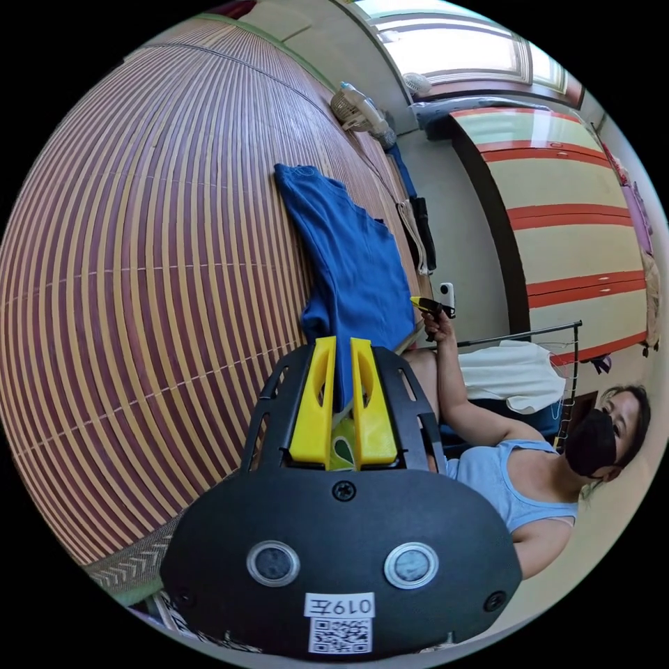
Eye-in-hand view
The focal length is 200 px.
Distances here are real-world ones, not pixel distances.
Euclidean distance point (470, 389) to point (375, 203): 1.155 meters
depth to point (479, 217): 1.484 meters
depth reading for point (220, 299): 0.164 meters
camera-nearest of point (470, 389) and point (513, 317): Point (470, 389)
estimated depth of point (375, 203): 0.680 meters
